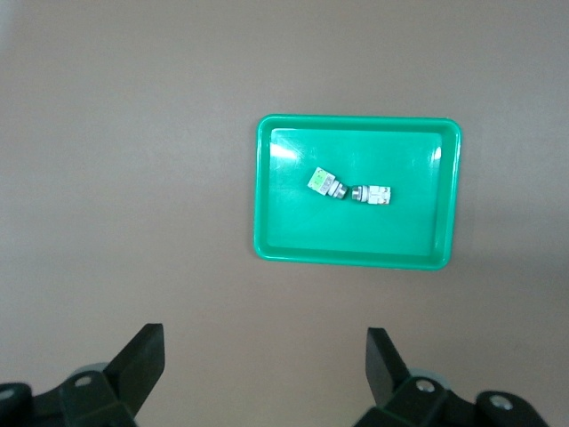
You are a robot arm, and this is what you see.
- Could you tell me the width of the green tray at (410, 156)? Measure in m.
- 0.336 metres.
